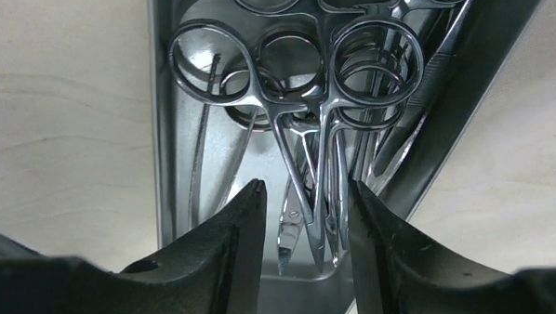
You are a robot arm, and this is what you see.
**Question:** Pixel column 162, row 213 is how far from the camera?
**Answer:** approx. 0.178 m

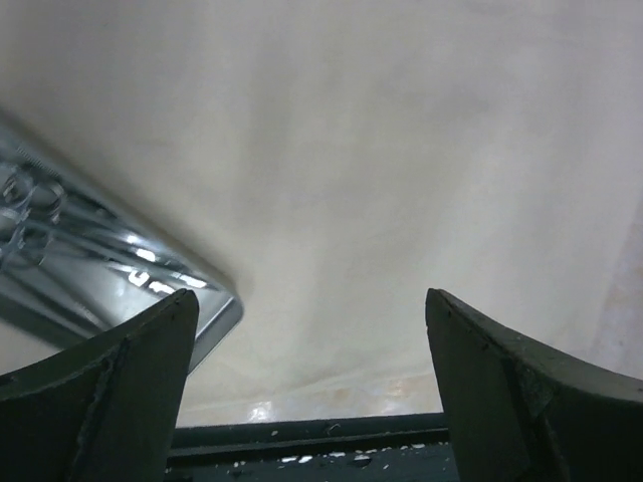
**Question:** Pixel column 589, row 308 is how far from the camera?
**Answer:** approx. 0.459 m

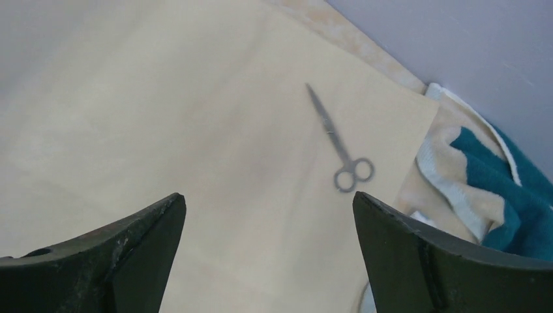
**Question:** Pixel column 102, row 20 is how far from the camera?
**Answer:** approx. 0.315 m

